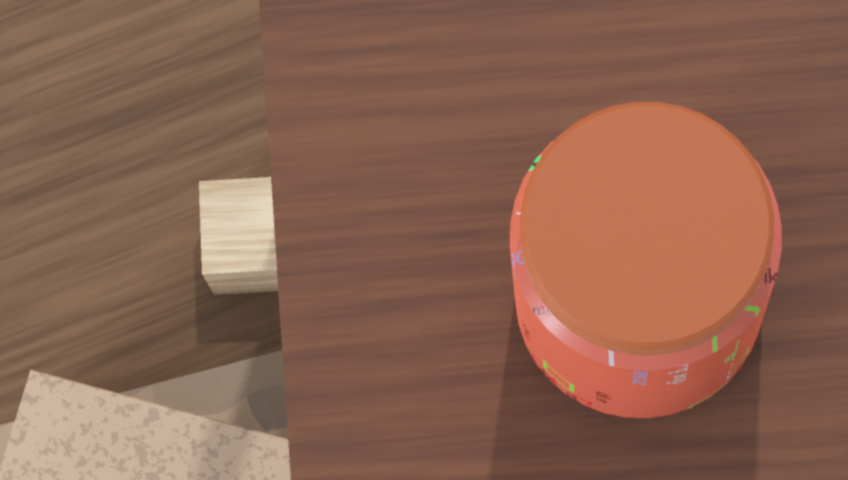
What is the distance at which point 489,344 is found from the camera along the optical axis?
3.619ft

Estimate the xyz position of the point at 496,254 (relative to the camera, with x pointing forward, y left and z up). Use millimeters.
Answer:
(1110, -26, -5)

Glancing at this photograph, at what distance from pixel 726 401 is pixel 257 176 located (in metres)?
0.519

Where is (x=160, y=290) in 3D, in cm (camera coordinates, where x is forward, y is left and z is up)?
(155.7, 13.5, -2.6)

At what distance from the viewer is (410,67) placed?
1127 millimetres

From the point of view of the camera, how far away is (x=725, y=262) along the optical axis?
0.979m

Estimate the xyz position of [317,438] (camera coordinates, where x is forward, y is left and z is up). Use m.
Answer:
(1.099, 0.038, -0.072)

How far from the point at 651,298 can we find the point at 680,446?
0.422 feet

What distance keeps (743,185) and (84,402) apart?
568mm

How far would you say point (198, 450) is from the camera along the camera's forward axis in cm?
146.7

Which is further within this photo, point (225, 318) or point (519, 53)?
point (225, 318)

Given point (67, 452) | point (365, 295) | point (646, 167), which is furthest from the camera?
point (67, 452)

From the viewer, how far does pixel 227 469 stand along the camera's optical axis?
1465mm

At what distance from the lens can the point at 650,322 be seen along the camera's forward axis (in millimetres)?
976

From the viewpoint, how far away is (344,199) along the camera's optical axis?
3.666 feet

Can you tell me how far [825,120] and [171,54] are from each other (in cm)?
54.7

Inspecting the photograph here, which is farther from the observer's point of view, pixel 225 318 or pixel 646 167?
pixel 225 318

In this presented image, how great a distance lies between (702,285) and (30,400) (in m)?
0.576

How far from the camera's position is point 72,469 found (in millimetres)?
1468

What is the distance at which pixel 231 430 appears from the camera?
1.469 m

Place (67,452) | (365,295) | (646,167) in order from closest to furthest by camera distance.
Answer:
(646,167) < (365,295) < (67,452)

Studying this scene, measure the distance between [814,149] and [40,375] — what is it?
50.2 centimetres
